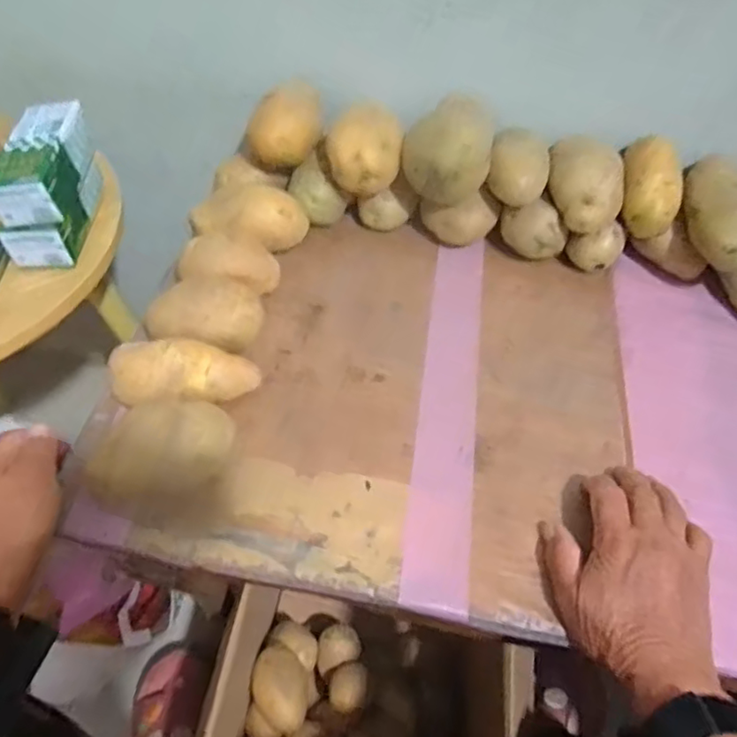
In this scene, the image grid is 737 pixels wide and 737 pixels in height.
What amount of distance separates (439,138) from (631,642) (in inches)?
15.94

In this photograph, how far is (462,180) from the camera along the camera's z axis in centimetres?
52.7

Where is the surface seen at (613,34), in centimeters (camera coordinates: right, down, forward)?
(21.2, -28.8, 51.3)

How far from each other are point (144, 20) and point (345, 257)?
1.015 ft

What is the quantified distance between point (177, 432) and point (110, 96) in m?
0.463

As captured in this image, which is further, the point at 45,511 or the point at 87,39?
the point at 87,39

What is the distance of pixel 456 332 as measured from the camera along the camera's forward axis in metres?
0.533

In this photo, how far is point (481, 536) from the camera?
41.1cm

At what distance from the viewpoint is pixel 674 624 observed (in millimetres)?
350

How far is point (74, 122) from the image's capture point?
503 millimetres

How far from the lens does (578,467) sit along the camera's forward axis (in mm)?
453

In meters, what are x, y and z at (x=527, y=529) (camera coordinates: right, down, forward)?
(0.111, 0.113, 0.415)

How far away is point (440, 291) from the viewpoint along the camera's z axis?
56.9 cm

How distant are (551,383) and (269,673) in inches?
17.74

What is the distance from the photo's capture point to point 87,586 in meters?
0.742

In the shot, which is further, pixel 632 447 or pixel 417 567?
pixel 632 447

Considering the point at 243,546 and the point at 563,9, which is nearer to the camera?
the point at 243,546

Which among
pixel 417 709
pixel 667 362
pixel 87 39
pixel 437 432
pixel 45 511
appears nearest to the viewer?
pixel 45 511

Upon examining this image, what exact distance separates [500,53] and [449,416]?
1.099 feet

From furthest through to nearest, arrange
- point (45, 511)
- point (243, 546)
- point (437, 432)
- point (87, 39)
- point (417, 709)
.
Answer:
1. point (417, 709)
2. point (87, 39)
3. point (437, 432)
4. point (243, 546)
5. point (45, 511)

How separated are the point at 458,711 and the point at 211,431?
1.747ft

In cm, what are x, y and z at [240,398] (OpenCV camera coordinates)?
(-10.1, 2.4, 46.9)

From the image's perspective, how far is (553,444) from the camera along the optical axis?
464 mm
